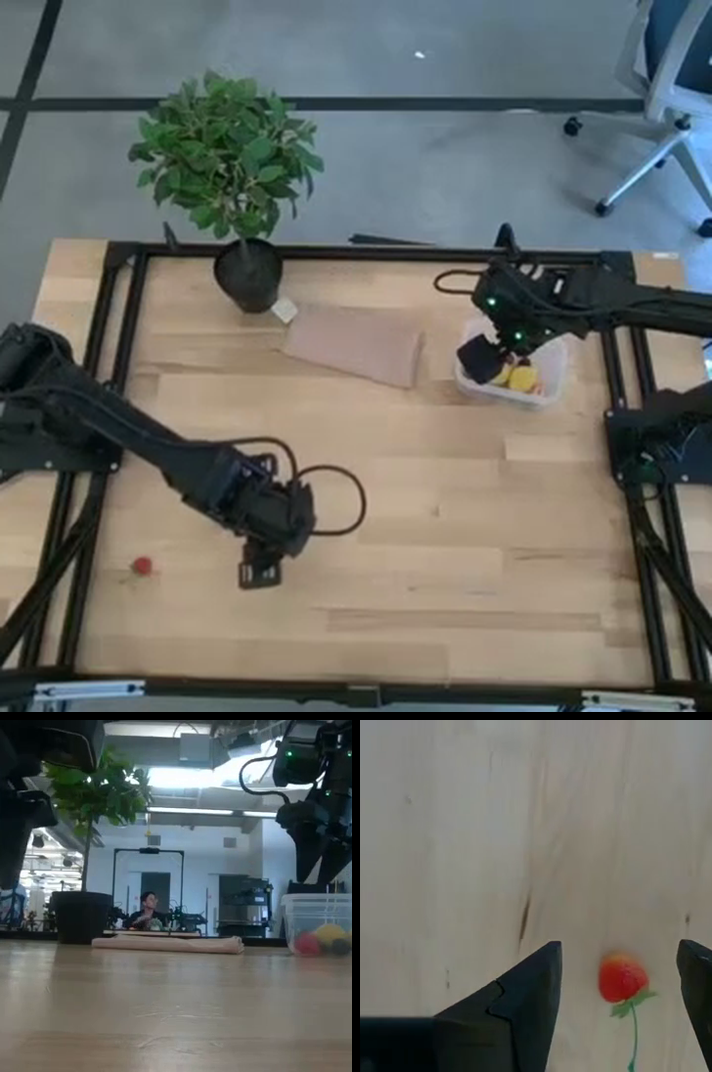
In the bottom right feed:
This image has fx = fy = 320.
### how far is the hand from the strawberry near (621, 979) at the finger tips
Around 5.9 centimeters, I'd say.

